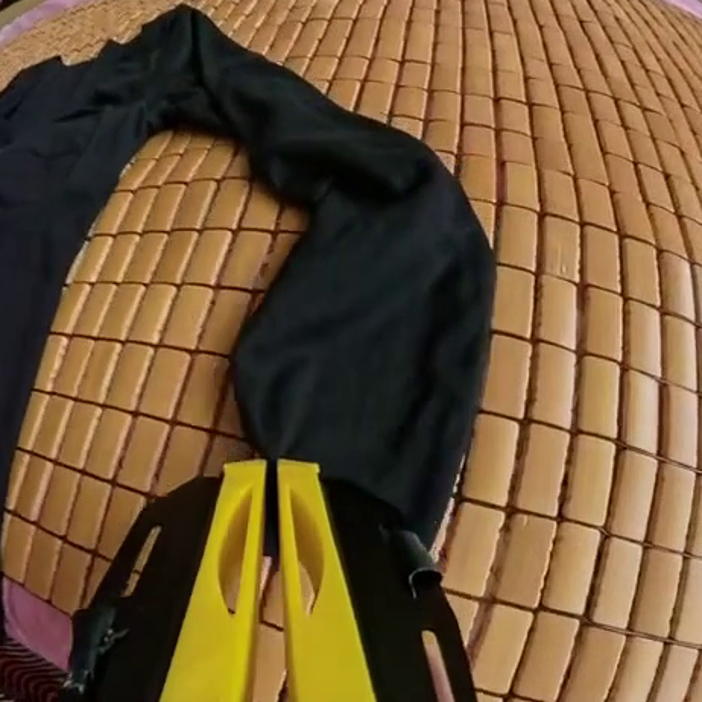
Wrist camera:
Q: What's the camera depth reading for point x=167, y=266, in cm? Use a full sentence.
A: The camera sees point x=167, y=266 at a depth of 24.7 cm.
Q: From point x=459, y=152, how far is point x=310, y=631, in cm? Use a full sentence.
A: Point x=459, y=152 and point x=310, y=631 sit about 28.1 cm from each other.
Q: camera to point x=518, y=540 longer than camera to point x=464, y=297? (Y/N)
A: N
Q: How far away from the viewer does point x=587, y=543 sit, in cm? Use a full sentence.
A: Point x=587, y=543 appears at a camera distance of 16.7 cm.
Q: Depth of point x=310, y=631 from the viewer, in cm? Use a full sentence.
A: The picture puts point x=310, y=631 at a depth of 6.1 cm.
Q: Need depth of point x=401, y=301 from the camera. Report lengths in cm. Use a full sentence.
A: Measured from the camera, point x=401, y=301 is 21.8 cm away.
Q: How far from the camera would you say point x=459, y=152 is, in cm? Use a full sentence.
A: The distance from the camera to point x=459, y=152 is 26.7 cm.
